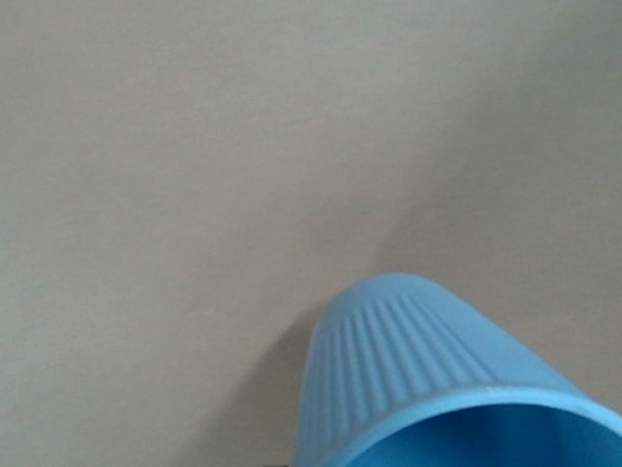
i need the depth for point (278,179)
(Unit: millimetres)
263
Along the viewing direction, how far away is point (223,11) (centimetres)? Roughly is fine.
26
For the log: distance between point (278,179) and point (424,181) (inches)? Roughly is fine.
2
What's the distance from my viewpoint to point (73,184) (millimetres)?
256
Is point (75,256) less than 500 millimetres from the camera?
yes
